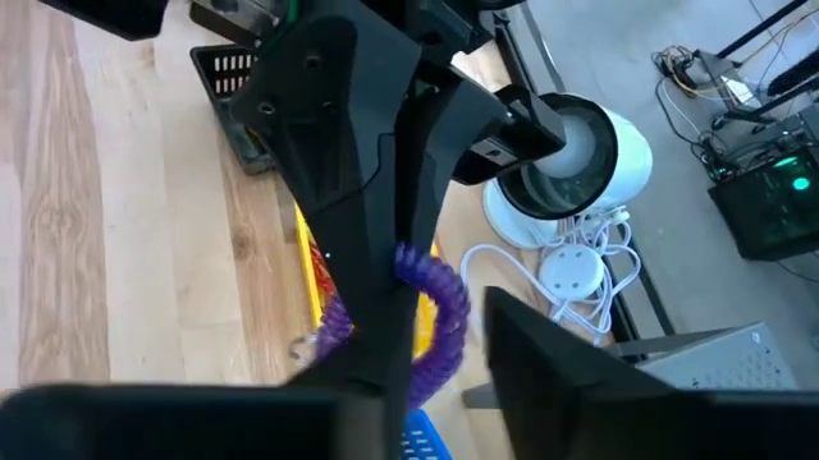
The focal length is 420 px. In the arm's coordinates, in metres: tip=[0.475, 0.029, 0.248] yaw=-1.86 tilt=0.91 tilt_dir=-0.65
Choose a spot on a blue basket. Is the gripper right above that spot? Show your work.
Blue basket: pixel (422, 441)
Spot straight below the gripper: (450, 302)
Offset right in the image: about 0.100 m (measured parallel to the ground, though from here the point appears left of the landing spot)
Offset up in the image: about -0.034 m
Image right, in the arm's axes = (cos(yaw), sin(yaw)) = (cos(-1.86), sin(-1.86)) = (-0.285, -0.958)
Image up, in the arm's axes = (-sin(yaw), cos(yaw)) = (0.958, -0.285)
Move = offset right * image right + offset up * image up = 0.100 * (-0.285, -0.958) + (-0.034) * (0.958, -0.285) = (-0.061, -0.086) m
Target = tip + move = (0.475, 0.029) + (-0.061, -0.086) = (0.414, -0.057) m
Length of the move = sqrt((-0.061)^2 + (-0.086)^2) = 0.105 m
Lined up (within 0.02 m)? 0.105 >= 0.02, so no
